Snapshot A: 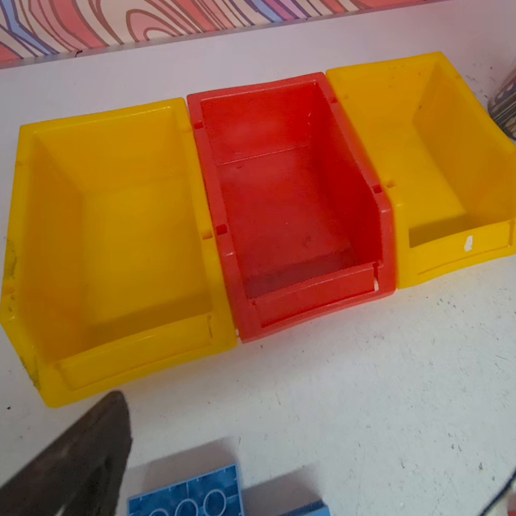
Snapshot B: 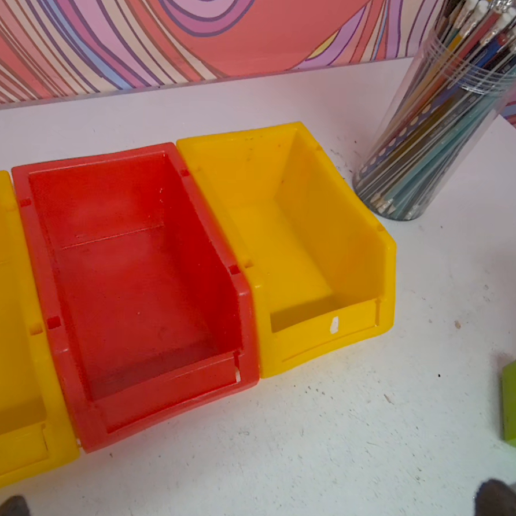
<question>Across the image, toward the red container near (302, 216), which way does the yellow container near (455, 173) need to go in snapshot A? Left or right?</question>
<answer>left</answer>
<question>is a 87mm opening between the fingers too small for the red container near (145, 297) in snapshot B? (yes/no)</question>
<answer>yes</answer>
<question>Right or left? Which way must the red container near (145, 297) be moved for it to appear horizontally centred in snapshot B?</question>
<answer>right</answer>
